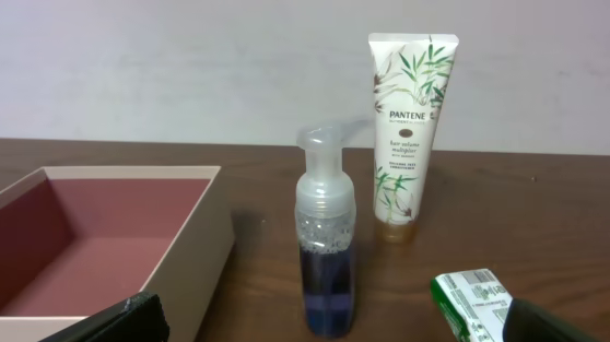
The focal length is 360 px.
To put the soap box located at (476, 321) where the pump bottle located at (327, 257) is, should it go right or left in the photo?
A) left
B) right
A) left
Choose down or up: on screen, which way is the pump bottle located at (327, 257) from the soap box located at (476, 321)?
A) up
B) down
A) up
